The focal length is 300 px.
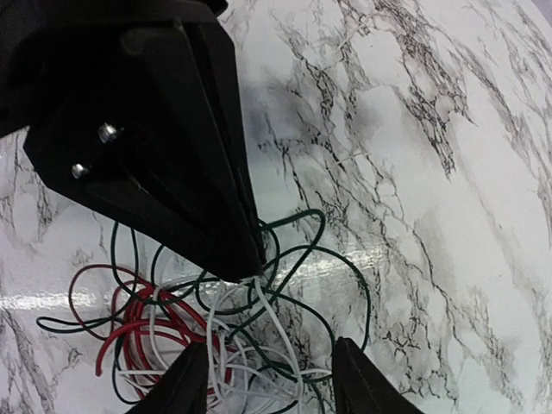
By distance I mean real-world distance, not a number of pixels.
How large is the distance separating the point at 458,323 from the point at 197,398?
161 millimetres

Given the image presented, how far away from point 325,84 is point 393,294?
0.446 ft

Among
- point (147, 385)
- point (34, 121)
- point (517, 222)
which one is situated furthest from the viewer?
point (517, 222)

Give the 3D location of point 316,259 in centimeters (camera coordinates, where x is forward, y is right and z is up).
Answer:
(15.7, 2.5, -2.9)

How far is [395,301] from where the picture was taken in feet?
0.501

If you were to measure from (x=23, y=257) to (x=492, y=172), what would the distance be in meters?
0.331

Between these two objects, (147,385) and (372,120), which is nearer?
(147,385)

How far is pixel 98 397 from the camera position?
0.133 m

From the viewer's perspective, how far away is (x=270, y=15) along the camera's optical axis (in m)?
0.194

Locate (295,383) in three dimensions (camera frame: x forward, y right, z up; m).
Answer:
(0.141, 0.014, -0.097)

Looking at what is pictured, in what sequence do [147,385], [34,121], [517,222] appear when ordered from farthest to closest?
[517,222] > [147,385] > [34,121]

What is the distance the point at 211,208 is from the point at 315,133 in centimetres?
11.0

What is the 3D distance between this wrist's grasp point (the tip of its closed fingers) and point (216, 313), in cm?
6.2

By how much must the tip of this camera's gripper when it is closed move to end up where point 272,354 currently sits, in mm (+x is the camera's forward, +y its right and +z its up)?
(51, 1, -27)

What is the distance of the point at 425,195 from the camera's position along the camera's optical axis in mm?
167

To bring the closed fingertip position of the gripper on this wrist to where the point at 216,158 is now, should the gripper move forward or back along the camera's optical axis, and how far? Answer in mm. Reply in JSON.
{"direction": "back", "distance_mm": 19}

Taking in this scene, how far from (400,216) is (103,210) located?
15.2 centimetres

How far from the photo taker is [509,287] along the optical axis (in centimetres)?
15.5

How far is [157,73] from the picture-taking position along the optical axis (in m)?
0.054

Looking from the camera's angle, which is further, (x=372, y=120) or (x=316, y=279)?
(x=372, y=120)

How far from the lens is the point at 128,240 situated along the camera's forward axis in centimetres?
15.5

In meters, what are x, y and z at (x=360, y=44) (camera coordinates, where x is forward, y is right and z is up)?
(0.191, 0.068, 0.118)

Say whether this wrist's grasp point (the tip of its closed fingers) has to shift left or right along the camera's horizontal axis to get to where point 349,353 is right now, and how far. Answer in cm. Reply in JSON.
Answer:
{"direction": "right", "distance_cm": 2.3}

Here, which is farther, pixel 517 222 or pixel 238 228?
pixel 517 222

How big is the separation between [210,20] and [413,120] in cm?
15.3

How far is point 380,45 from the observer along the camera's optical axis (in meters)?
0.192

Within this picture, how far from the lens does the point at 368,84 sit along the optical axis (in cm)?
18.3
